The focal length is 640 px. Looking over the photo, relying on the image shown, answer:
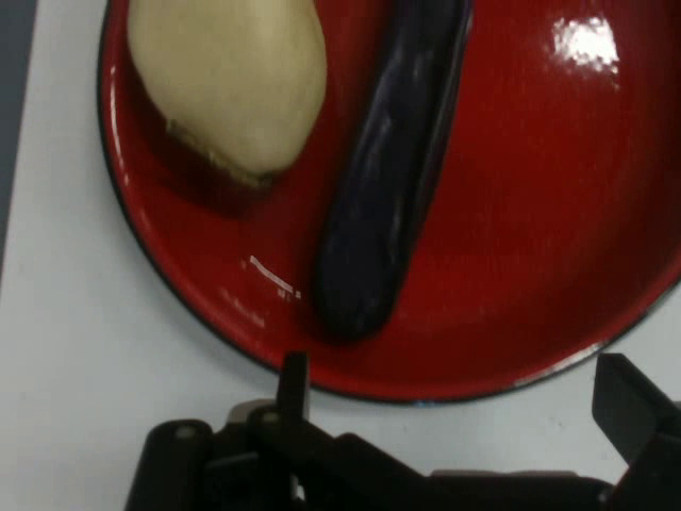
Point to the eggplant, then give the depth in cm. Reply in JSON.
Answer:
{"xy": [388, 181], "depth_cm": 24.2}

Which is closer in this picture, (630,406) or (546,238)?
(630,406)

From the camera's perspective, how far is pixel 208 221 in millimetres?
272

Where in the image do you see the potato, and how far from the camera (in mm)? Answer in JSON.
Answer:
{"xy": [229, 80], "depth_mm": 226}

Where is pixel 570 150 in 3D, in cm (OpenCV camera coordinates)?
(9.4, -4.3, 26.5)

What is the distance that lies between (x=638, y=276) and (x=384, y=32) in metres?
0.137

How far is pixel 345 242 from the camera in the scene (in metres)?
0.244

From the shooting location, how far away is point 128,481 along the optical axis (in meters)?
0.290

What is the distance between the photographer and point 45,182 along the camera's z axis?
291mm

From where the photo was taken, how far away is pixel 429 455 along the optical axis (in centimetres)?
27.5

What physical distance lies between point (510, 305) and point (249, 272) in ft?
0.360

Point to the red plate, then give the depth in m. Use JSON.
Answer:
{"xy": [512, 320], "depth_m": 0.264}

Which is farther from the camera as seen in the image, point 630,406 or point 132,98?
point 132,98

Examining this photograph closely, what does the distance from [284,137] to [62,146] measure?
114 millimetres

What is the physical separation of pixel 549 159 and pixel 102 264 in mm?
198

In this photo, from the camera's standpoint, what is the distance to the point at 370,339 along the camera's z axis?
26.6 cm

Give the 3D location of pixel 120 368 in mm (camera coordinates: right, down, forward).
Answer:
(-98, 51, 288)

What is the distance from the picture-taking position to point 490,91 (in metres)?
0.268

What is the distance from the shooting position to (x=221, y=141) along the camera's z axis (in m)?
0.234

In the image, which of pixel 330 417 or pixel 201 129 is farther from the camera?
pixel 330 417
